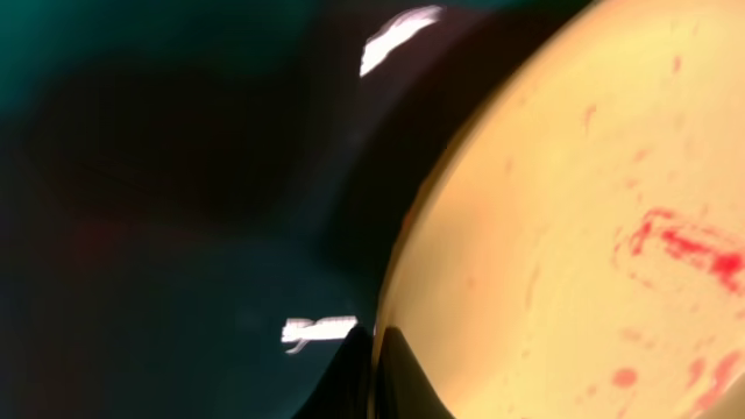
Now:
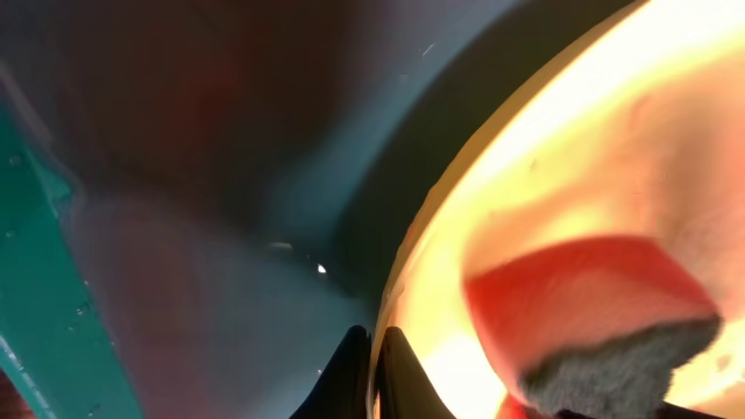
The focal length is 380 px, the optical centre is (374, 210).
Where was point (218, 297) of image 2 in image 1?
[121, 376]
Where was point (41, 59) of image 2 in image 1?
out of view
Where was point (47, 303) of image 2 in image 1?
out of view
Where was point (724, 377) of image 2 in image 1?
out of view
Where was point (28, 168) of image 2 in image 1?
out of view
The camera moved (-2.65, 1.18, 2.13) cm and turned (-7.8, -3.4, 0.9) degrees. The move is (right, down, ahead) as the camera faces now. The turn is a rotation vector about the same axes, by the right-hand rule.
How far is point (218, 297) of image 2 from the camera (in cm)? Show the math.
In image 1: (121, 376)
Lens distortion: small
With the camera's turn undone = (121, 376) rotated by (7.8, 3.4, -0.9) degrees = (165, 316)
Parallax in x = 165 - 218 = -53 px
Pixels from centre = 165 - 374 = -209 px
Depth = (focal length * move right - pixels from centre * move ahead) / parallax = (380 * (-2.65) - (-209) * 2.13) / (-53) = (-1007 - (-445.17)) / (-53) = -561.83 / (-53) = 10.6 cm
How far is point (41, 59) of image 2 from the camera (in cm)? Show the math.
In image 1: out of view, so can't triangulate
Depth: about 7.0 cm
